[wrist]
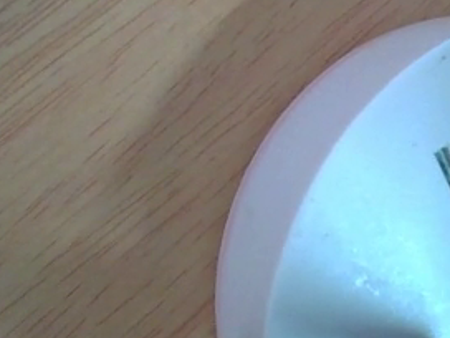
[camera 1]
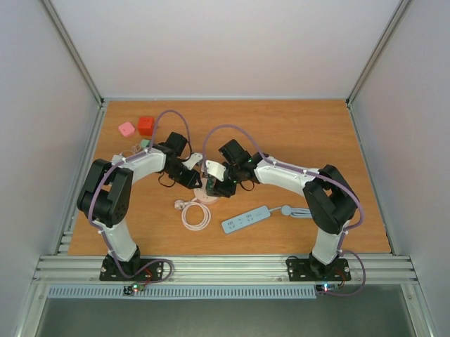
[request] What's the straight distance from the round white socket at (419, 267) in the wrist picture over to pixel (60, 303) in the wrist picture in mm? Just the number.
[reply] 57
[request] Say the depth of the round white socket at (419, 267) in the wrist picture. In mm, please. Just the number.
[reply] 89
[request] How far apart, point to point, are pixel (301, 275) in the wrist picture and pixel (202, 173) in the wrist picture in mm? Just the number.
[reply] 31
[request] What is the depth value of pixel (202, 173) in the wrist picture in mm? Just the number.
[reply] 110
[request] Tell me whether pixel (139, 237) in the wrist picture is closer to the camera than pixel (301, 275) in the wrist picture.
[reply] nope
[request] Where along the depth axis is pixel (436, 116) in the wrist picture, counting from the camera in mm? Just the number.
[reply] 87
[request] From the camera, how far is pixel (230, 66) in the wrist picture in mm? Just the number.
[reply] 109
